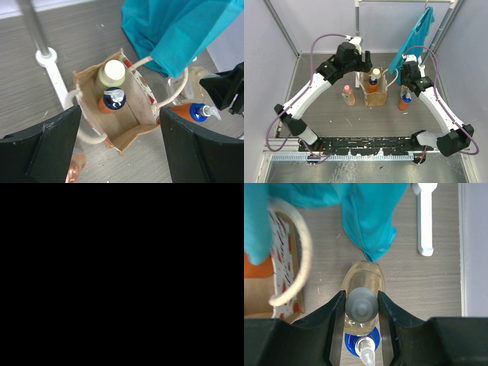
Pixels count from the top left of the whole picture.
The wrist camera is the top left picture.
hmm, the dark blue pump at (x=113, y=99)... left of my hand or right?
left

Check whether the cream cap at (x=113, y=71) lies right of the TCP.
no

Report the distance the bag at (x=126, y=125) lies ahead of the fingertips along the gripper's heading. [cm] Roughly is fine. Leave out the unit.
14

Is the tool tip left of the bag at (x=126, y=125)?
yes

